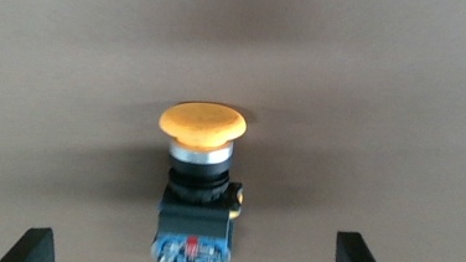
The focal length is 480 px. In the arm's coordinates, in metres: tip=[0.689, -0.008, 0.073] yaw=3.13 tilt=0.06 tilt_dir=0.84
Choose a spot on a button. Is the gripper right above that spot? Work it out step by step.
Button: pixel (197, 190)
Where the gripper would land: (210, 182)
Error right in the image ~ -0.006 m
Error up in the image ~ -0.003 m
Image right, in the arm's axes = (cos(yaw), sin(yaw)) = (cos(3.13), sin(3.13)) = (-1.000, 0.012)
Image up, in the arm's axes = (-sin(yaw), cos(yaw)) = (-0.012, -1.000)
Move = error right * image right + error up * image up = -0.006 * (-1.000, 0.012) + (-0.003) * (-0.012, -1.000) = (0.006, 0.003) m
New position = tip + move = (0.689, -0.008) + (0.006, 0.003) = (0.695, -0.005) m
Distance to move = sqrt(0.006**2 + 0.003**2) = 0.007 m
Lined up (within 0.02 m)? 0.007 < 0.02, so yes
